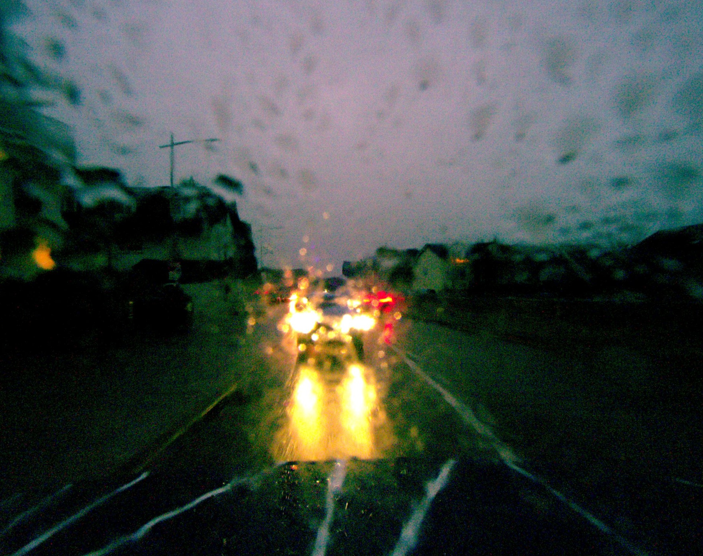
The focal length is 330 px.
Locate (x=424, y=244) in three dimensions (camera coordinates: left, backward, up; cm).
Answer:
(-1274, -5782, 579)

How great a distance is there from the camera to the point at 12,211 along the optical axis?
38.1 ft

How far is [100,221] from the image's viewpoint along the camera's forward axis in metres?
23.2

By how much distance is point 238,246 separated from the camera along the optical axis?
117 feet

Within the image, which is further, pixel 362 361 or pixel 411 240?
pixel 411 240

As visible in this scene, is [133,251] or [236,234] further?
[236,234]

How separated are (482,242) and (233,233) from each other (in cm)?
3426

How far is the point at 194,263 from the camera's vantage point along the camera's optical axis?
79.5ft

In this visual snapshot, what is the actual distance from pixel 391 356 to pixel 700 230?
43.3m

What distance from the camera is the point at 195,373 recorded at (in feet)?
21.7

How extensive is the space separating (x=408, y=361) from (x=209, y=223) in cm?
2133

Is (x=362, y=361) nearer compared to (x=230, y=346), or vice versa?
(x=362, y=361)

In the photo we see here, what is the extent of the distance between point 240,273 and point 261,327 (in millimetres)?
7625

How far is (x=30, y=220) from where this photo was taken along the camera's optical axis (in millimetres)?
12573

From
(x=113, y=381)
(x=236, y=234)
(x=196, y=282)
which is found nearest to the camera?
(x=113, y=381)

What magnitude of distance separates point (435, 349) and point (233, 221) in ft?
94.1

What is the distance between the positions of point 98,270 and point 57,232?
11.5 m

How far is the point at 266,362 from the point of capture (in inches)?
308

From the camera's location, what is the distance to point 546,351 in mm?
8223

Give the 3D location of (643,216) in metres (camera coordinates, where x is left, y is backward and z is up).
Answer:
(-16.35, -19.08, 3.41)

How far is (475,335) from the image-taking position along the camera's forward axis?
1150 cm

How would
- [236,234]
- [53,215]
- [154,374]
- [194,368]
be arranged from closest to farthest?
1. [154,374]
2. [194,368]
3. [53,215]
4. [236,234]

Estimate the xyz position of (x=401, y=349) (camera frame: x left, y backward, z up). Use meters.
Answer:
(-1.41, -9.25, -2.05)
